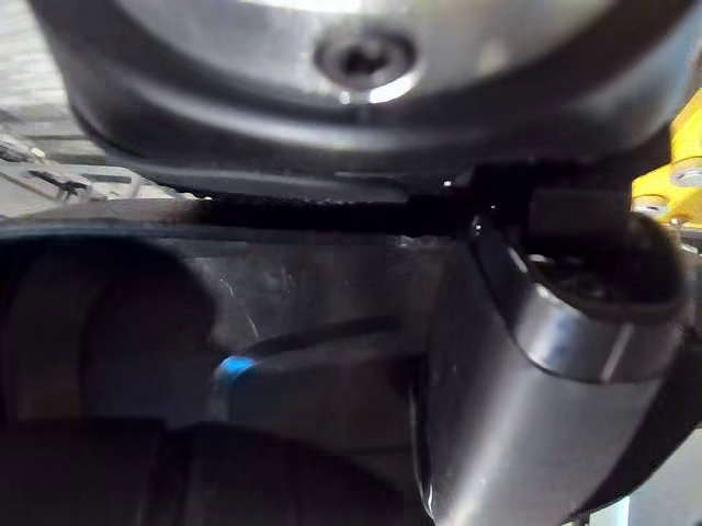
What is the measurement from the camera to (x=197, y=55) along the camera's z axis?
42mm

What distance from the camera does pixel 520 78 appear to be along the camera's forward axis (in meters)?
0.04

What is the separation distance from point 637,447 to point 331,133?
17.9 cm

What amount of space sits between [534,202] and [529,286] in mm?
15

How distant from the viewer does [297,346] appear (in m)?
0.10

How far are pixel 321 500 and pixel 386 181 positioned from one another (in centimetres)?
6.6

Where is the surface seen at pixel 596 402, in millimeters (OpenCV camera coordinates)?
(34, 18, 48)

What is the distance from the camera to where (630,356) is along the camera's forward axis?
4.3cm

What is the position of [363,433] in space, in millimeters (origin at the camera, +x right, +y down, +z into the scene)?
(0, 47, 101)

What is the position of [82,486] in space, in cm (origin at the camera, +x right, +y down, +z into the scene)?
(-5.0, 3.7, 5.8)

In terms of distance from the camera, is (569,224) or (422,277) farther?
(422,277)

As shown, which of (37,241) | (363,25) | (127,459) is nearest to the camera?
(363,25)

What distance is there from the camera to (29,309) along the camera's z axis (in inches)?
3.41

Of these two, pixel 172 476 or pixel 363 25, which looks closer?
pixel 363 25

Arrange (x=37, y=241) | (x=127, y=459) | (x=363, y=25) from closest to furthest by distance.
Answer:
(x=363, y=25) → (x=127, y=459) → (x=37, y=241)

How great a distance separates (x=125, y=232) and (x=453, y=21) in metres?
0.08

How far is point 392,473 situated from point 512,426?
0.05 metres

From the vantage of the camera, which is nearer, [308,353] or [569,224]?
[569,224]

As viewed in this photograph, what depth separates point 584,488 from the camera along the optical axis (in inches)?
2.38

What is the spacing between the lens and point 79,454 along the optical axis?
62 mm

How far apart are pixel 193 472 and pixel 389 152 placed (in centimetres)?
7.1

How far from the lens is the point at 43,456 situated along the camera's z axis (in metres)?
0.06

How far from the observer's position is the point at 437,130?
0.159ft
